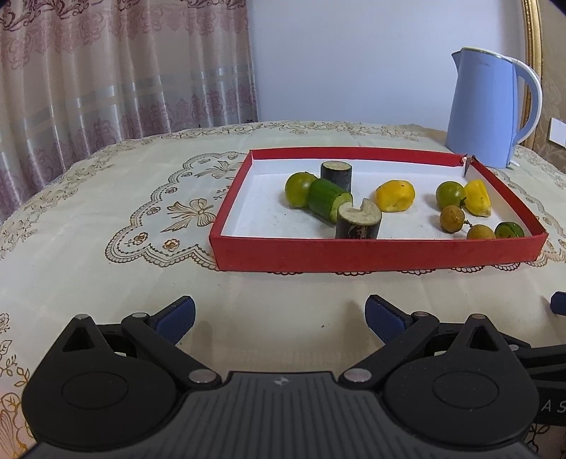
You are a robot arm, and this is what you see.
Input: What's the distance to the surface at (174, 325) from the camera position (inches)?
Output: 4.4 in
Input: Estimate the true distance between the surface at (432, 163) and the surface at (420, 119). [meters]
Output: 0.875 m
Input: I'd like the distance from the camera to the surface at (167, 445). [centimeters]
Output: 3.5 cm
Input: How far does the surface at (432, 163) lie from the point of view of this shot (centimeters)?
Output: 31.9 cm
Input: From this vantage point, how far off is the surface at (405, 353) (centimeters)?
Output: 6.7 cm
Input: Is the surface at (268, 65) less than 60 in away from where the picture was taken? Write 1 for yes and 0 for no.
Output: 1
